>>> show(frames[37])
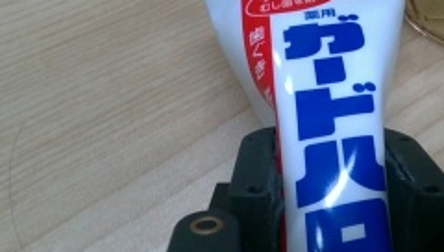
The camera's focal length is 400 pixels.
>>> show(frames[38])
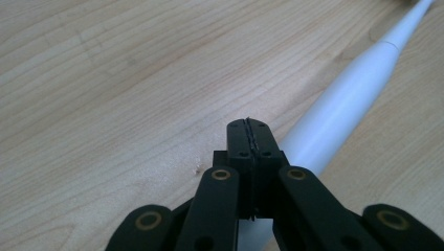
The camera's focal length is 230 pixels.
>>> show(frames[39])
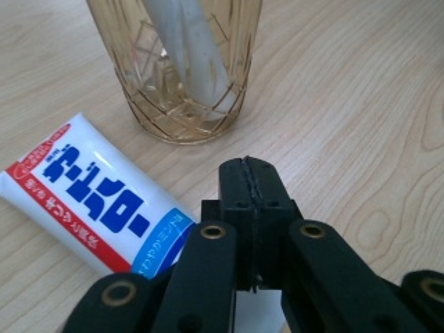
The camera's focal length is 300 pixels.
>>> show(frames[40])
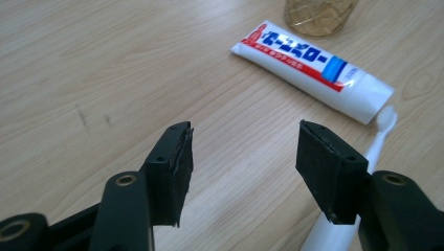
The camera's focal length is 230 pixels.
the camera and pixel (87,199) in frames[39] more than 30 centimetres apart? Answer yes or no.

no

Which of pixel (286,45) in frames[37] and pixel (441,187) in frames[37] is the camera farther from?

pixel (286,45) in frames[37]

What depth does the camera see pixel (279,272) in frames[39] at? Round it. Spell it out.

eight centimetres

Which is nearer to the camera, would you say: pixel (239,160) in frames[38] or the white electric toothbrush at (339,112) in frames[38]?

pixel (239,160) in frames[38]

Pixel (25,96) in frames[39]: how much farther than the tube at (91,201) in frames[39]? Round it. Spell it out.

six centimetres

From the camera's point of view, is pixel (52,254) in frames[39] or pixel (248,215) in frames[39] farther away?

pixel (52,254) in frames[39]

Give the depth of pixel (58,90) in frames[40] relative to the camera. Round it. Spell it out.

twenty-four centimetres

